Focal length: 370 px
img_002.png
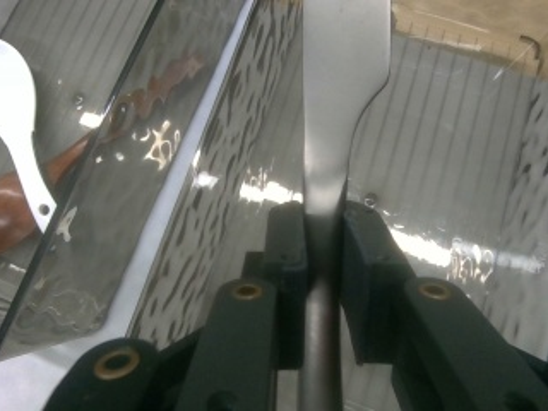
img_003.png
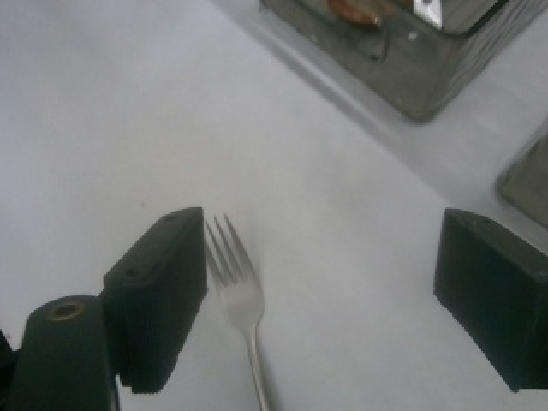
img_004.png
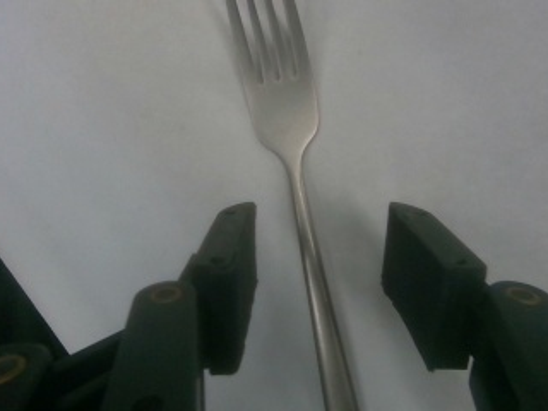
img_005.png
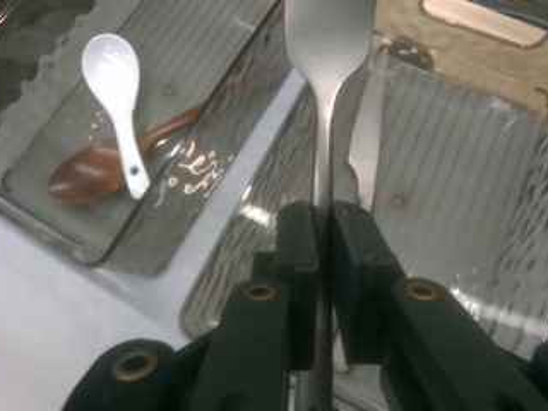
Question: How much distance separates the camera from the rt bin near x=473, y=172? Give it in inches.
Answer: 10.0 inches

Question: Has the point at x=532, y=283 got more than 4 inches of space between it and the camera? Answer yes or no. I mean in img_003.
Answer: No

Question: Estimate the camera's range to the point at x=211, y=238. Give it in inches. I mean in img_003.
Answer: 8.7 inches

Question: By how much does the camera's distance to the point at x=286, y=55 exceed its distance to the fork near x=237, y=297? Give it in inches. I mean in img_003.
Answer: 1.5 inches

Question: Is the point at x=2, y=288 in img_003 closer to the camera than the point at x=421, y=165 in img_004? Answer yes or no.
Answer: No

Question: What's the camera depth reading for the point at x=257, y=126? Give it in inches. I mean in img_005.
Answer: 11.0 inches

